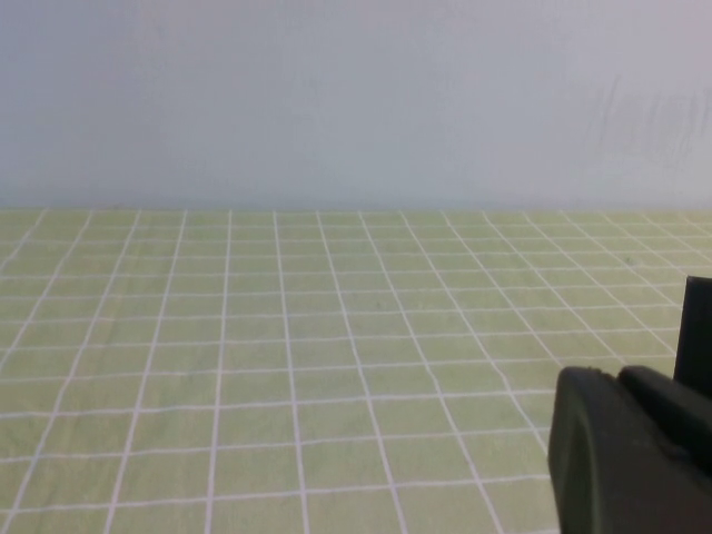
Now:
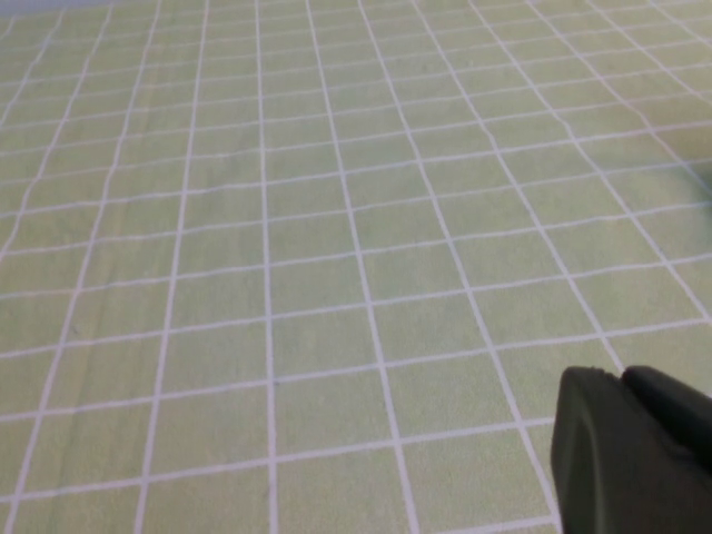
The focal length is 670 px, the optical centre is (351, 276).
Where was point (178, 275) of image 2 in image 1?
[119, 503]
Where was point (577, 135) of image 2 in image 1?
[513, 387]
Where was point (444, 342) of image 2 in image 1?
out of view
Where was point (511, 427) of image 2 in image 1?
out of view
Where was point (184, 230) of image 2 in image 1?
[131, 452]
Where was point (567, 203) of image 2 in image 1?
[504, 456]
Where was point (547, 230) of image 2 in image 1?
[485, 485]
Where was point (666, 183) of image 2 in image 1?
hidden
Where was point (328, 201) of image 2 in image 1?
[278, 433]
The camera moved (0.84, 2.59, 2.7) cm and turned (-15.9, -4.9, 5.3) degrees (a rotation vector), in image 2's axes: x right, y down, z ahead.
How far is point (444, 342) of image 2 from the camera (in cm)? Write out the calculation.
Same point in image 1: out of view, so can't triangulate
Depth by eye ~ 30.7 cm
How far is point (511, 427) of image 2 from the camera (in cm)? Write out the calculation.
Same point in image 1: out of view, so can't triangulate
Depth by eye ~ 26.8 cm
